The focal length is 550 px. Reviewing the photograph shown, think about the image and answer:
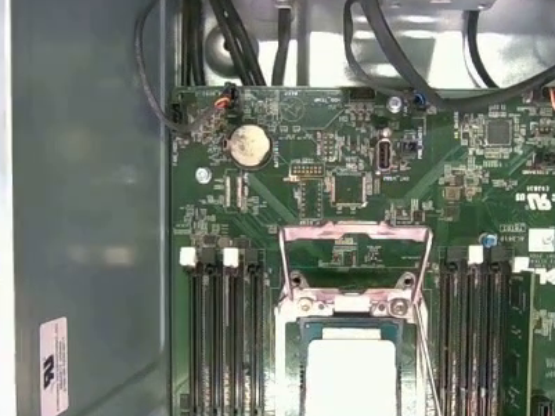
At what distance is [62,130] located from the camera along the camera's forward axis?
0.574ft

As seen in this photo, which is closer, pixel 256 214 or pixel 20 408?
pixel 20 408

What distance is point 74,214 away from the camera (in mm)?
185

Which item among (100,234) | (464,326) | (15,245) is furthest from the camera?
(464,326)

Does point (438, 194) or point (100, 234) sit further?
point (438, 194)

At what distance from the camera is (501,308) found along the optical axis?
0.258 m

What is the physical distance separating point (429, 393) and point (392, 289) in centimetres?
5.7

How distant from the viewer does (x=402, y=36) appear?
11.36 inches

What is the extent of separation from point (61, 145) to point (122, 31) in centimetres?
7.6

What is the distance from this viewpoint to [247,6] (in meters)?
0.302

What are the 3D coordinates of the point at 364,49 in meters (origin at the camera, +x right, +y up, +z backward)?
(0.046, 0.083, -0.290)

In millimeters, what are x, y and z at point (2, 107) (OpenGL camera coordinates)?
(-63, 23, -135)

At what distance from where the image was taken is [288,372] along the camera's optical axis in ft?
0.889

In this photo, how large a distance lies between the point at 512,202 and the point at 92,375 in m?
0.205

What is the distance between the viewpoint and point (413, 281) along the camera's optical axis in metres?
0.267

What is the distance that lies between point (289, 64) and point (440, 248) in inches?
4.88

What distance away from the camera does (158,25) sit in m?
0.273

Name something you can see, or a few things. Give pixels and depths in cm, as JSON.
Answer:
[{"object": "thin lever", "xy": [433, 377], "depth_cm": 25.2}]
